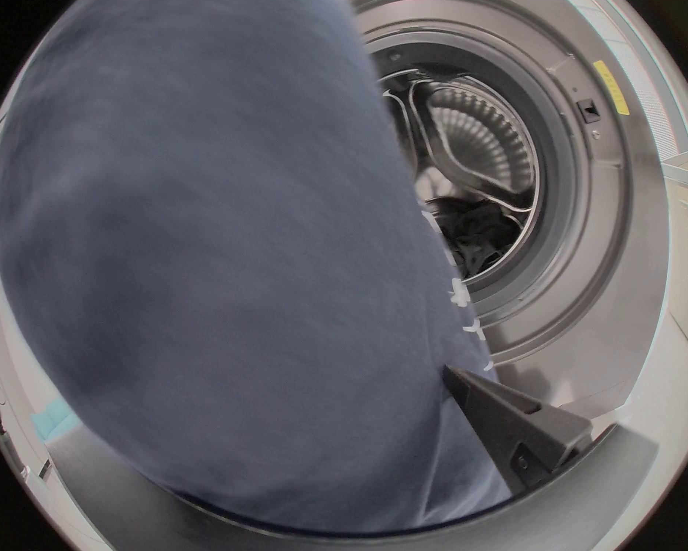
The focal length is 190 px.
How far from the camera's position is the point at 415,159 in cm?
37.4

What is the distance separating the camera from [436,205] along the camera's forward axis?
398mm

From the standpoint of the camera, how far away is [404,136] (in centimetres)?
36.6

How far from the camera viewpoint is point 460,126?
1.018 ft

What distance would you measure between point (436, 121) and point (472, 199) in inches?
7.56

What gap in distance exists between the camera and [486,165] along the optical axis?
311 millimetres

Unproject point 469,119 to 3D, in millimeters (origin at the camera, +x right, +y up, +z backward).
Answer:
(279, 348, -301)

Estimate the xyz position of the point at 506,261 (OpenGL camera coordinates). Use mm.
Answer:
(202, 17, -193)

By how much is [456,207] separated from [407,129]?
0.21 m

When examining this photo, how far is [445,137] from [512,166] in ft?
0.52

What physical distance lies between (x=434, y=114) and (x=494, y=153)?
15.8 centimetres

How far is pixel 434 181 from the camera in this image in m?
0.38

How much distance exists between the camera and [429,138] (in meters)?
0.34

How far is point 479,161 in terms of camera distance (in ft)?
1.03

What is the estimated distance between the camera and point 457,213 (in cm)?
37.7

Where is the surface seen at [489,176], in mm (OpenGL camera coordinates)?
(306, 209, -314)

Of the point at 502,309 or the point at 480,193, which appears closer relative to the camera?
the point at 502,309

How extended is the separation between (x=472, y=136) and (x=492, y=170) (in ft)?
0.29

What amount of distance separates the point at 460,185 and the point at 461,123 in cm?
14.8
